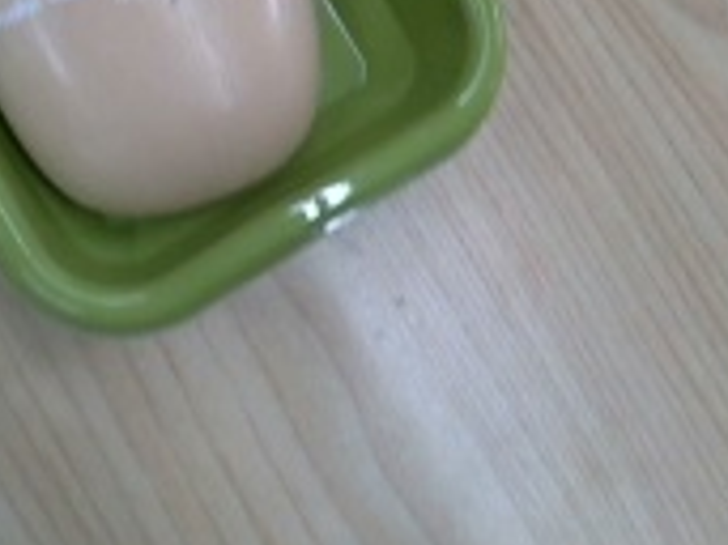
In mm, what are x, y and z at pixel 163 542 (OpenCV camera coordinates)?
(-39, 53, 178)

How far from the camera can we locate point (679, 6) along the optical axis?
205mm

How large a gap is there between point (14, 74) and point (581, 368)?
126mm

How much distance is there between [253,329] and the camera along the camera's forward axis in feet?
0.599

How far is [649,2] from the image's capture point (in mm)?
203

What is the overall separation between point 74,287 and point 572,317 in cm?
10.5

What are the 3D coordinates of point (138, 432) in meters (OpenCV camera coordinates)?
(-0.044, 0.031, 0.177)

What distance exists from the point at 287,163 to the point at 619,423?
0.091 metres

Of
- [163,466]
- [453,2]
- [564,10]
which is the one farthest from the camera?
[564,10]

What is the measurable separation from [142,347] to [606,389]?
9.6 cm

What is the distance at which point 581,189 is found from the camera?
0.199 metres

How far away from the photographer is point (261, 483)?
0.183 m

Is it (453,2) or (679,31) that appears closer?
(453,2)

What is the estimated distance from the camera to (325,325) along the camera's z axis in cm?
18.6

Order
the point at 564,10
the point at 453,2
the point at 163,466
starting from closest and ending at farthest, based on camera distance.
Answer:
the point at 453,2, the point at 163,466, the point at 564,10

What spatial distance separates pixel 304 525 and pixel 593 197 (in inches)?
3.55

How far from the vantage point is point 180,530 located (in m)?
0.179

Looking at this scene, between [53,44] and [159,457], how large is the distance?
0.082 meters

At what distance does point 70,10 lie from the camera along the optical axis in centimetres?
13.8

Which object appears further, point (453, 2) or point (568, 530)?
point (568, 530)

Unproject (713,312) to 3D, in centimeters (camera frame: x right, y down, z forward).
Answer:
(7.3, 0.9, 20.5)

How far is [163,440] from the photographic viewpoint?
0.585ft

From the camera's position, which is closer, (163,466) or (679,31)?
(163,466)
